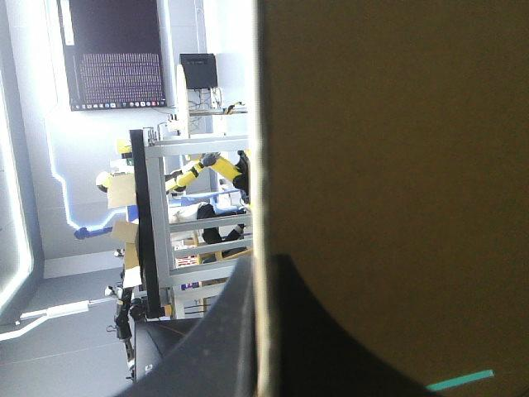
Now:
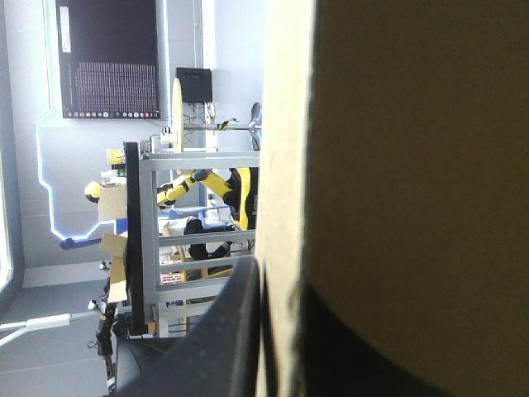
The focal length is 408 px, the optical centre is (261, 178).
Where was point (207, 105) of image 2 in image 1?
[212, 90]
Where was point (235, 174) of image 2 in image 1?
[244, 158]
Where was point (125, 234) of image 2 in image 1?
[136, 221]
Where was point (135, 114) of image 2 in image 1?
[142, 103]
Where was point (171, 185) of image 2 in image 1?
[180, 172]
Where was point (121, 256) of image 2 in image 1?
[133, 243]
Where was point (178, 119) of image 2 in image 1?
[184, 105]
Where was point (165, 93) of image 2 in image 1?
[170, 81]
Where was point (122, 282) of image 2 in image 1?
[136, 268]
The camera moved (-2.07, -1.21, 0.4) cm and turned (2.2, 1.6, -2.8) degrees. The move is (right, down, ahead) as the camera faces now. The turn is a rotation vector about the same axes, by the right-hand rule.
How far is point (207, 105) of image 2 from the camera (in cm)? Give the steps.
In image 1: (212, 90)
Lens distortion: small
With the camera's turn undone = (212, 90) rotated by (-2.2, -1.6, 2.8) degrees = (205, 103)
Shift in x = 205 - 207 = -2 px, too small to triangulate
Depth ≈ 533.1 cm
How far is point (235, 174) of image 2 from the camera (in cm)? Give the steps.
In image 1: (244, 158)
Lens distortion: small
With the camera's turn undone = (244, 158) rotated by (-2.2, -1.6, 2.8) degrees = (233, 173)
Shift in x = 233 - 235 = -2 px, too small to triangulate
Depth ≈ 345.5 cm
